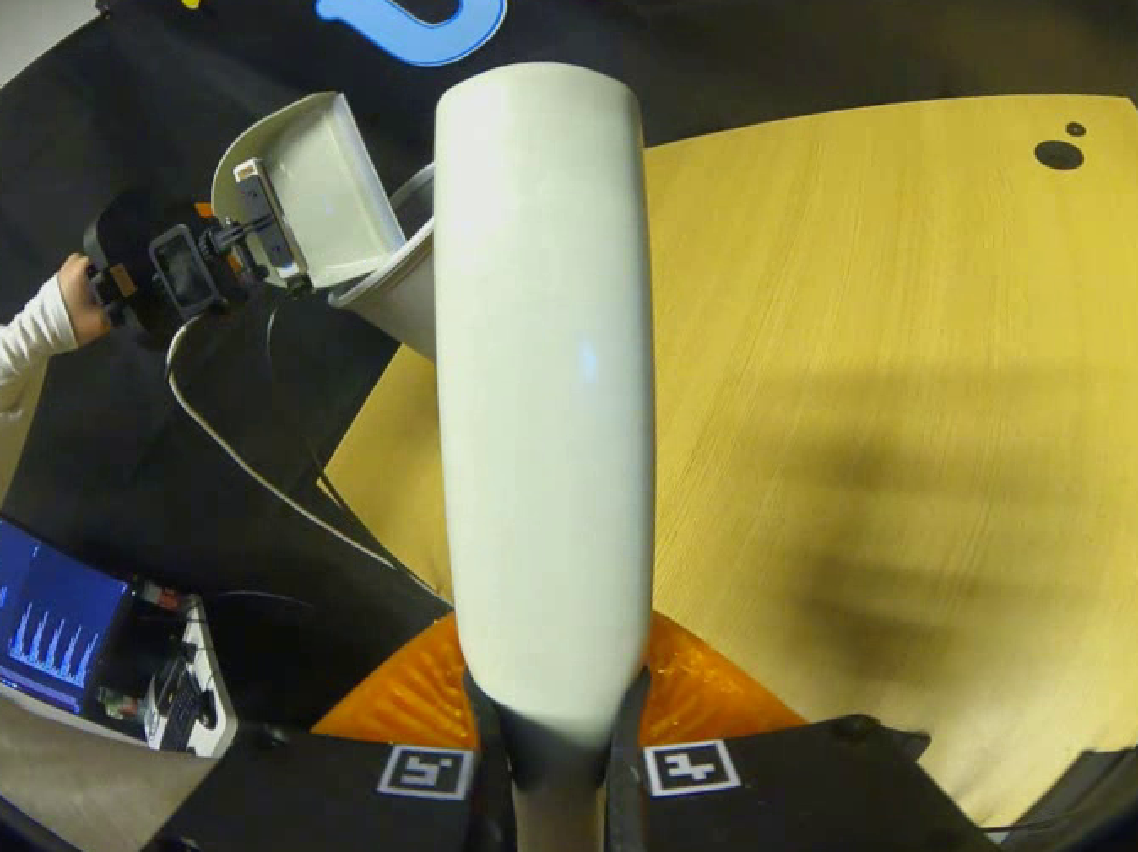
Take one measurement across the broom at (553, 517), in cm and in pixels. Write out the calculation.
Physical size ≈ 3.7 cm
Opposite edges: (445, 522), (655, 513)
Apparent size = sqrt((655 - 445)^2 + (522 - 513)^2) = 210 px
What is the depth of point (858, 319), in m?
0.41
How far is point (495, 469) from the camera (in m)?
0.09
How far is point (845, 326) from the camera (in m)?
0.41
